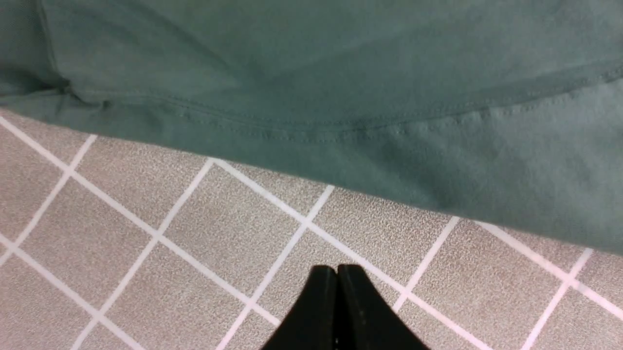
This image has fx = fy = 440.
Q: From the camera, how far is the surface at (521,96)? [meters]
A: 0.177 m.
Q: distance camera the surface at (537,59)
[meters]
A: 0.178 m.
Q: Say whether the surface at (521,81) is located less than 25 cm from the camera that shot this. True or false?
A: True.
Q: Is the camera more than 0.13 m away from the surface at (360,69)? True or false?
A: True.
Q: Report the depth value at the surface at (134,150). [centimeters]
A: 19.0 cm.
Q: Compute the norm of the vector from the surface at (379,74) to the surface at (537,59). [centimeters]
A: 6.3 cm.
